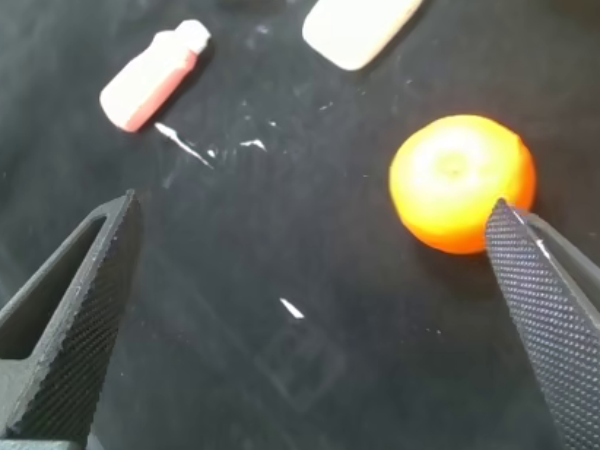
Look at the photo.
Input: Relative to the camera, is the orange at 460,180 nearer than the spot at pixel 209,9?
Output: yes
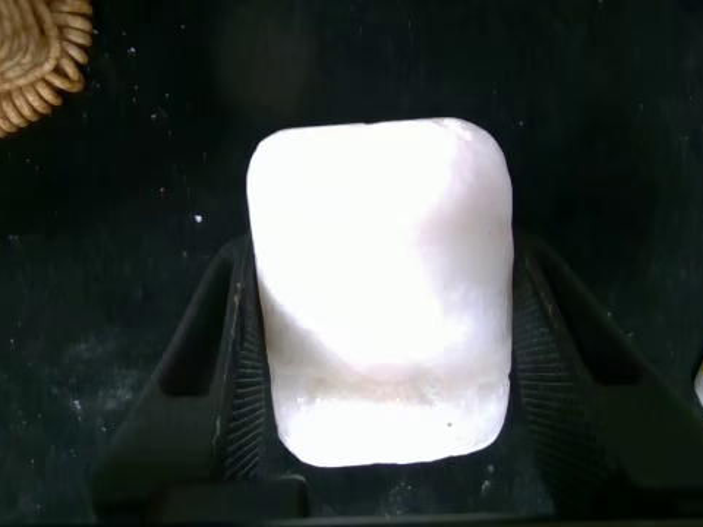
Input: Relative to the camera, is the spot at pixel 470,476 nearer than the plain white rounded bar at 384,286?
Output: no
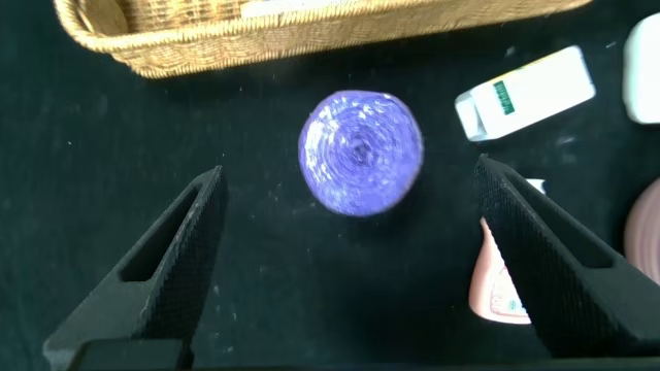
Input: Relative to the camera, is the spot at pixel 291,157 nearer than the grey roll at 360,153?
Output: no
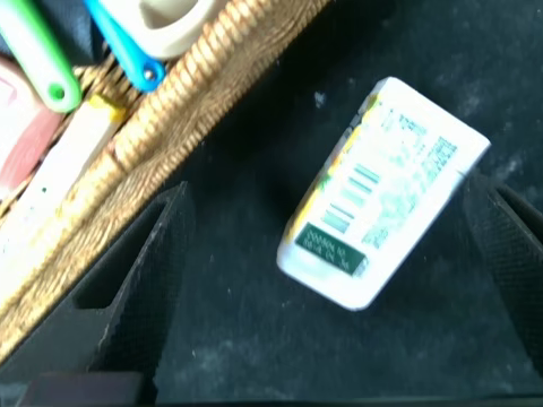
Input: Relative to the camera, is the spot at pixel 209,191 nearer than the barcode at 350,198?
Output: no
